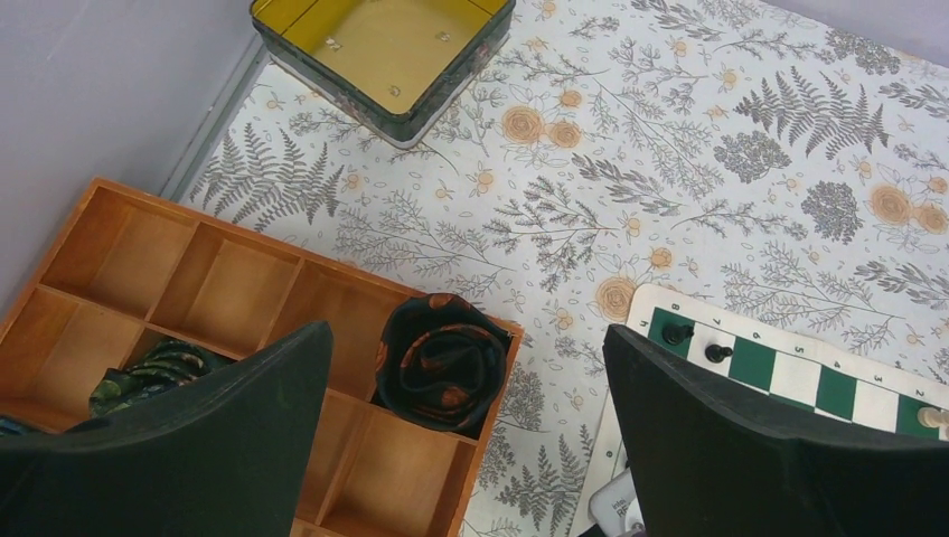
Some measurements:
What's the camera depth reading for the dark cloth near (443, 347) (millimeters)? Tell me briefly.
=> The depth is 337 mm.
How wide should I open the fingers to get around the dark cloth near (443, 347) (millimeters)? Tell me briefly.
=> I'd put it at 86 mm.
whats closer to the camera the wooden tray near (152, 273) or the floral table cover
Tell me briefly.
=> The wooden tray.
Need depth of the board near (789, 366) from the camera. I need it in millimeters. Tell me briefly.
=> It's roughly 405 mm from the lens.
